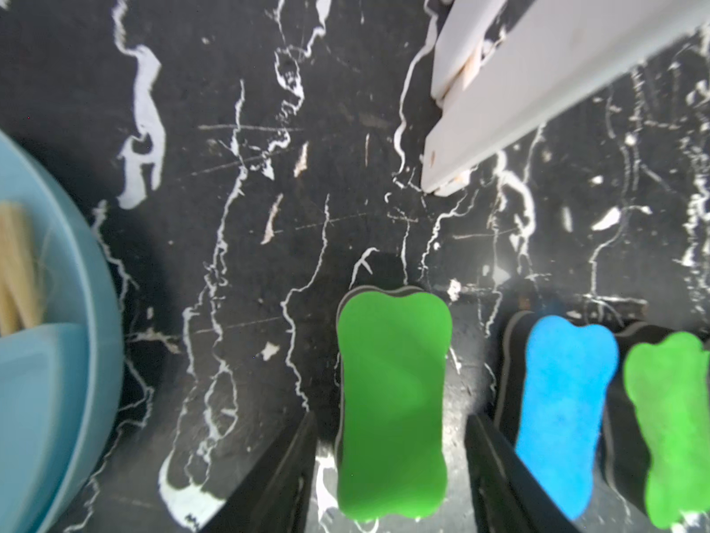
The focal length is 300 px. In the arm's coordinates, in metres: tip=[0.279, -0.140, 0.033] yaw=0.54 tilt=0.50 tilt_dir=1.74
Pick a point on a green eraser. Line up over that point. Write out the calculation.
Green eraser: at (395, 332)
Going straight down, the gripper lands at: (391, 423)
Error right in the image ≈ 0.002 m
Error up in the image ≈ 0.028 m
Image right, in the arm's axes = (cos(yaw), sin(yaw)) = (cos(0.54), sin(0.54)) = (0.858, 0.514)
Image up, in the arm's axes = (-sin(yaw), cos(yaw)) = (-0.514, 0.858)
Move = error right × image right + error up × image up = 0.002 × (0.858, 0.514) + 0.028 × (-0.514, 0.858) = (-0.013, 0.025) m
Goal = tip + move = (0.279, -0.140) + (-0.013, 0.025) = (0.266, -0.115) m
Length of the move = √((-0.013)² + 0.025²) = 0.028 m
Lined up before the move (within 0.02 m)? 0.028 ≥ 0.02, so no
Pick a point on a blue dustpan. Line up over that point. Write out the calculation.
Blue dustpan: at (84, 378)
Going straight down, the gripper lands at: (391, 423)
Error right in the image ≈ -0.092 m
Error up in the image ≈ 0.018 m
Image right, in the arm's axes = (cos(yaw), sin(yaw)) = (cos(0.54), sin(0.54)) = (0.858, 0.514)
Image up, in the arm's axes = (-sin(yaw), cos(yaw)) = (-0.514, 0.858)
Move = error right × image right + error up × image up = -0.092 × (0.858, 0.514) + 0.018 × (-0.514, 0.858) = (-0.088, -0.032) m
Goal = tip + move = (0.279, -0.140) + (-0.088, -0.032) = (0.191, -0.172) m
Length of the move = √((-0.088)² + (-0.032)²) = 0.094 m
Lined up before the move (within 0.02 m)? 0.094 ≥ 0.02, so no
